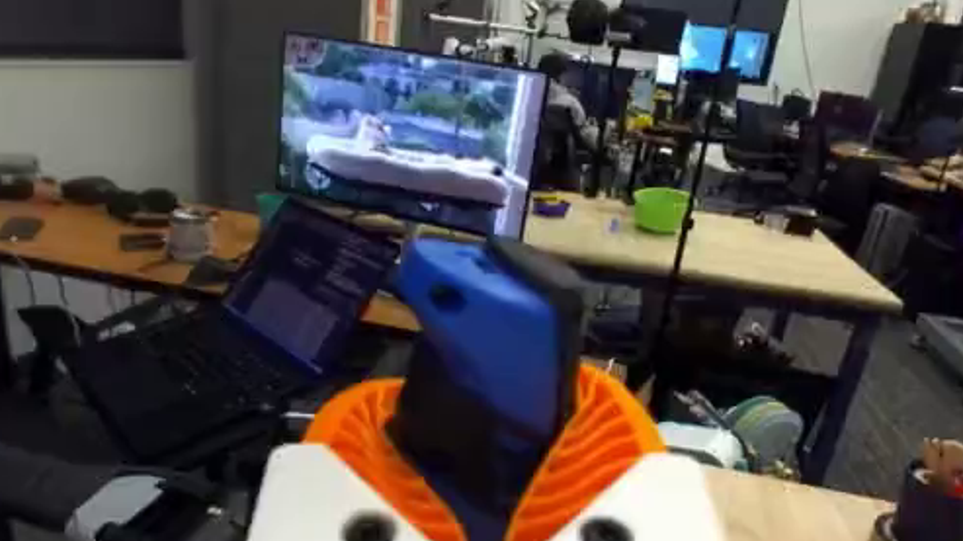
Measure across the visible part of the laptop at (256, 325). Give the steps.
Actual size ≈ 42.1 cm
Opposite edges: (112, 429), (382, 236)
Size in the image = √((382 − 112)² + (429 − 236)²) = 332 px
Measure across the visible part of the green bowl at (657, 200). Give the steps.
Actual size ≈ 17.2 cm
Opposite edges: (635, 210), (684, 210)
Size in the image = 684 − 635 = 49 px
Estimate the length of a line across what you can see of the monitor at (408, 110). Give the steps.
Actual size ≈ 35.7 cm
Opposite edges: (391, 214), (418, 54)
Size in the image = √((418 − 391)² + (214 − 54)²) = 162 px
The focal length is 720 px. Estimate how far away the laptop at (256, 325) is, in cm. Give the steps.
Distance = focal length × actual size ÷ size in the image = 720 × 42.1 ÷ 332 = 91.3 cm
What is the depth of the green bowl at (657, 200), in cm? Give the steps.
Distance = focal length × actual size ÷ size in the image = 720 × 17.2 ÷ 49 = 252.7 cm
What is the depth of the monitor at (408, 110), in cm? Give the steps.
Distance = focal length × actual size ÷ size in the image = 720 × 35.7 ÷ 162 = 158.7 cm
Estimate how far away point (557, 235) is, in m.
2.377
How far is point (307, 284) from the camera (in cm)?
103.0
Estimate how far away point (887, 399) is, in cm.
315.0
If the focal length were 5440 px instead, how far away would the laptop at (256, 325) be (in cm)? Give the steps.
Distance = focal length × actual size ÷ size in the image = 5440 × 42.1 ÷ 332 = 689.8 cm
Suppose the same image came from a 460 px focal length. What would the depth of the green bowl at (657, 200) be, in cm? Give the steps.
Distance = focal length × actual size ÷ size in the image = 460 × 17.2 ÷ 49 = 161.5 cm
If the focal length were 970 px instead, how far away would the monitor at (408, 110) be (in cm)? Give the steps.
Distance = focal length × actual size ÷ size in the image = 970 × 35.7 ÷ 162 = 213.8 cm
